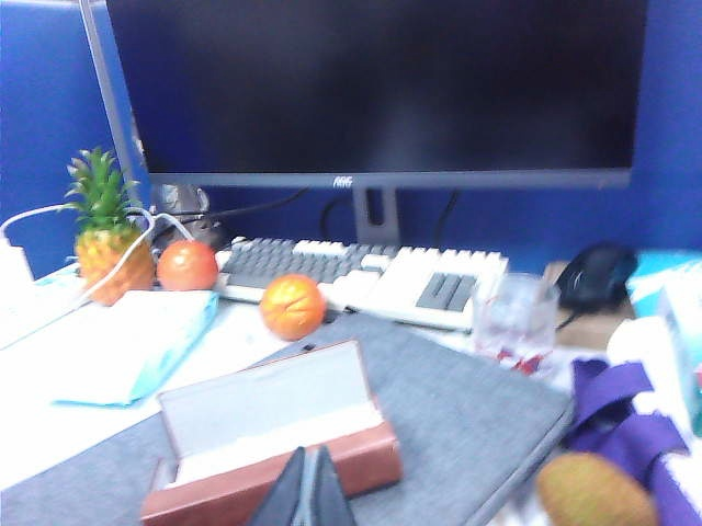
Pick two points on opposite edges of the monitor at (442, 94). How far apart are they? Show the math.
Physical size ≈ 60.5 cm
Opposite edges: (129, 94), (636, 94)
Size in the image = 636 - 129 = 507 px
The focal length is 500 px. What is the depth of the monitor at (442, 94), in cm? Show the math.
Distance from the camera = focal length · physical size / size in the image = 500 · 60.5 / 507 = 59.7 cm
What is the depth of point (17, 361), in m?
0.62
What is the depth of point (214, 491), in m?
0.30
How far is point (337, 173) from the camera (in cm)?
60.3
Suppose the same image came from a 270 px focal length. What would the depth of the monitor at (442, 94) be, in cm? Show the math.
Distance from the camera = focal length · physical size / size in the image = 270 · 60.5 / 507 = 32.2 cm
